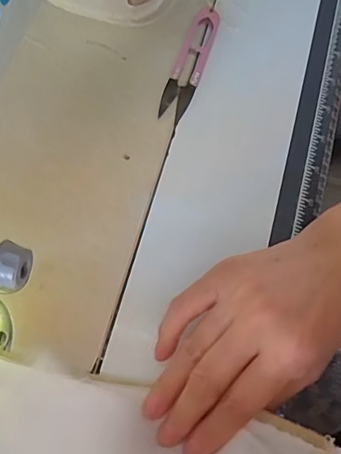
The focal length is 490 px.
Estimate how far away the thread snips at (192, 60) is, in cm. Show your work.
Opposite edges: (206, 8), (160, 118)
True size ≈ 9.0 cm
Apparent size = √((206 - 160)² + (118 - 8)²) = 119 px
Depth = focal length × true size / apparent size = 490 × 9.0 / 119 = 37.1 cm
